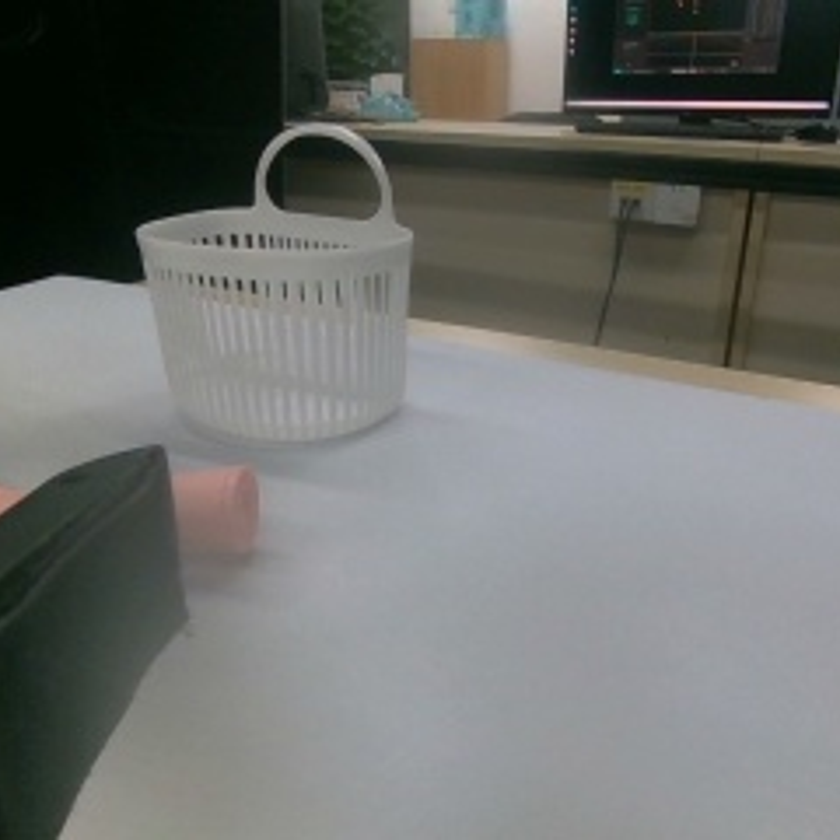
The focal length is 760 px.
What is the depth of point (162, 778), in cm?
19.1
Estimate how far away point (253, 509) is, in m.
0.28
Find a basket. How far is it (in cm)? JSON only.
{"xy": [278, 288], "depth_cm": 33.0}
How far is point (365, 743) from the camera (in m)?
0.20
